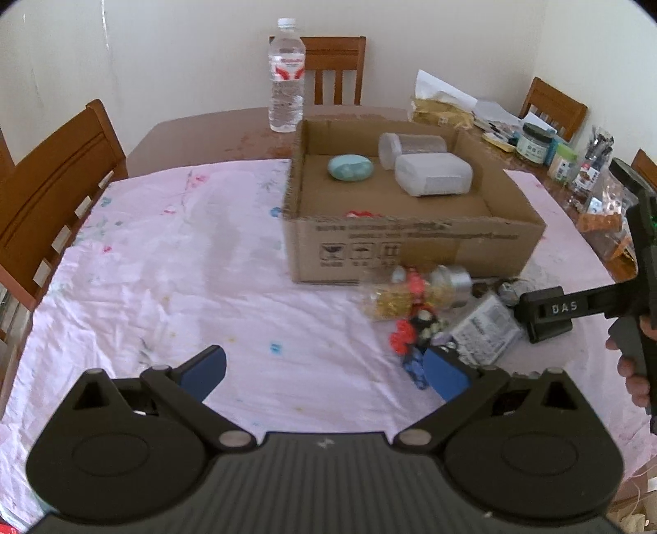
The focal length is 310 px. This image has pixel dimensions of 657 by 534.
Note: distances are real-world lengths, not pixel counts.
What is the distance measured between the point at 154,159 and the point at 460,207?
50.5 centimetres

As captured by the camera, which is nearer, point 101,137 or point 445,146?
point 445,146

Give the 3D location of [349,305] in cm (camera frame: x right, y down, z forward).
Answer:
(2.1, 2.6, 26.8)

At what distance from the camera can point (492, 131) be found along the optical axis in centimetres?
59.0

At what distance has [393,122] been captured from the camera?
39.6 centimetres

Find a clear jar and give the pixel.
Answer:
(410, 145)

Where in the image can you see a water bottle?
(286, 78)

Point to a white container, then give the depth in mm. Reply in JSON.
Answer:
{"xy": [433, 176], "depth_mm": 329}

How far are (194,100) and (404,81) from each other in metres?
0.937

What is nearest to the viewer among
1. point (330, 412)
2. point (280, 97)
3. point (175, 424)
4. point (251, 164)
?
point (175, 424)

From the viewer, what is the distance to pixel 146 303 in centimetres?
25.6

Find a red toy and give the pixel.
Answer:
[364, 214]

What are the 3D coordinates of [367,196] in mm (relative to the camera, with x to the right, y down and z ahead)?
(50, -94, 354)

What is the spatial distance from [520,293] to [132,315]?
0.384 metres

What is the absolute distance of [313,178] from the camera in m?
0.381

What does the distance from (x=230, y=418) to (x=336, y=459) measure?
0.174m

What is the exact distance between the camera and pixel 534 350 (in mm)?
236

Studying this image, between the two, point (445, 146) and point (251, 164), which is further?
point (251, 164)

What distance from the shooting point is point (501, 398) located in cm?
7.9

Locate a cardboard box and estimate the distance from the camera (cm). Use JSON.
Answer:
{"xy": [415, 242], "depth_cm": 24.7}

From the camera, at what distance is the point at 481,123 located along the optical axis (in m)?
0.620

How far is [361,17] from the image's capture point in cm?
90.5
